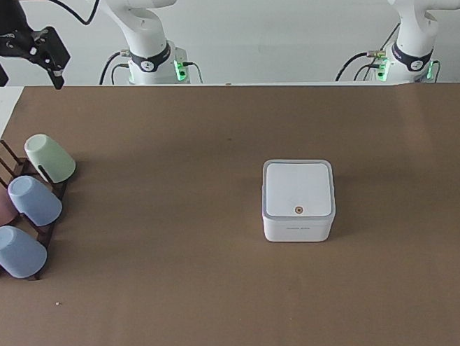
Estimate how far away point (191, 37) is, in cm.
185.7
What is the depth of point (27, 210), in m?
0.896
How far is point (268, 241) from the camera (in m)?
0.949
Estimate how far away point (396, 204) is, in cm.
101.8
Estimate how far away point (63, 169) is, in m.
1.003
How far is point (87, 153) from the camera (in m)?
1.085
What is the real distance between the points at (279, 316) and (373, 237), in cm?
27.5
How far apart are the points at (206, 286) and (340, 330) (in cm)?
28.6
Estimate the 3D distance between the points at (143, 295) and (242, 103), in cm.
57.4
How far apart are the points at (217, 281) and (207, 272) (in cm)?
3.0
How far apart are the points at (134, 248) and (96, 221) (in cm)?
12.0
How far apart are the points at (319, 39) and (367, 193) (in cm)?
106.7
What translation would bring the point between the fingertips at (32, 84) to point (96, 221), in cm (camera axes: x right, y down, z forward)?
-2.0, 25.8, 27.8
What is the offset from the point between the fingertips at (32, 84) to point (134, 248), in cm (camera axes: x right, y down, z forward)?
8.0, 31.3, 24.2
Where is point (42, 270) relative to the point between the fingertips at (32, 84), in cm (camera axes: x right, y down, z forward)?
-9.6, 35.0, 19.7
